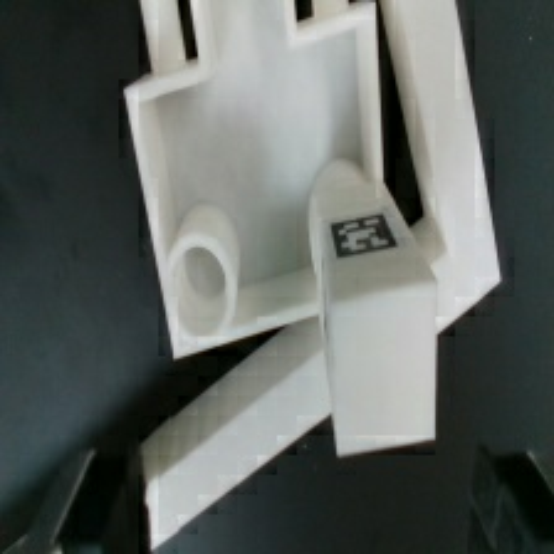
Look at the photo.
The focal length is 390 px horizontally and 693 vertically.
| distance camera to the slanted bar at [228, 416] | 194 mm |
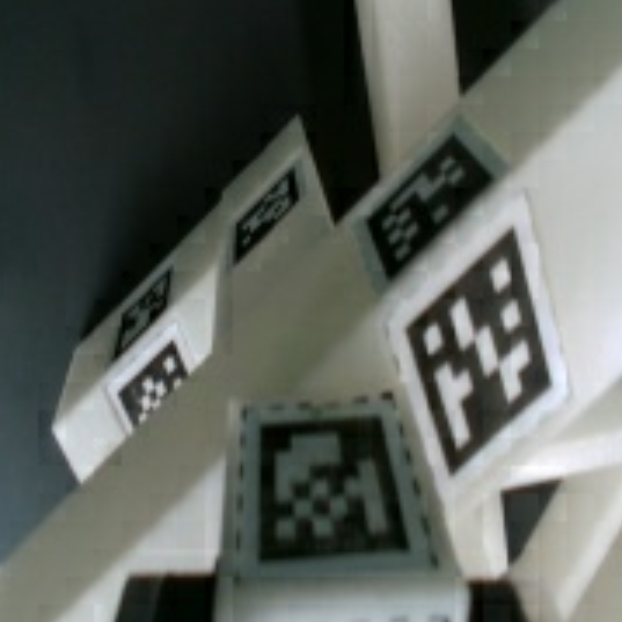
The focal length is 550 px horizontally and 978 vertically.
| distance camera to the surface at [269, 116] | 184 mm |
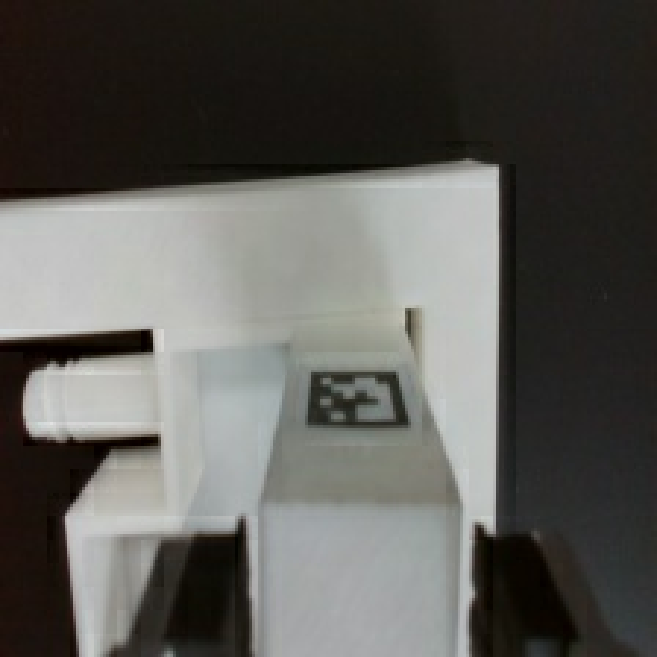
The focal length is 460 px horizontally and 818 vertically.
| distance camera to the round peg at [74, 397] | 143 mm |
